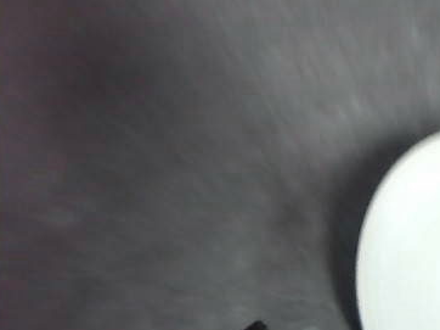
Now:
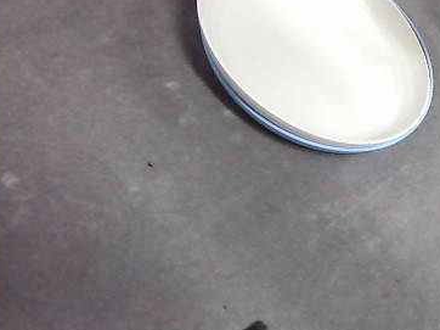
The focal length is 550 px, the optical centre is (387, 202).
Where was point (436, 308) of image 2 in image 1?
out of view
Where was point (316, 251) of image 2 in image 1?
out of view
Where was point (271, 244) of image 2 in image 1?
out of view
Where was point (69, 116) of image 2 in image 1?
out of view
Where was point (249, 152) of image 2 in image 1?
out of view
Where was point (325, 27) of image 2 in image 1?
out of view
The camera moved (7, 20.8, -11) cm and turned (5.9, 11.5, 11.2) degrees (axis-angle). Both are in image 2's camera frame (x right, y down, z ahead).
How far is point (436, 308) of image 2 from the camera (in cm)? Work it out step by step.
In image 1: out of view, so can't triangulate
Depth by eye: about 42.4 cm
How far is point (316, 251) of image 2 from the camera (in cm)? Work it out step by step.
In image 1: out of view, so can't triangulate
Depth by eye: about 40.2 cm
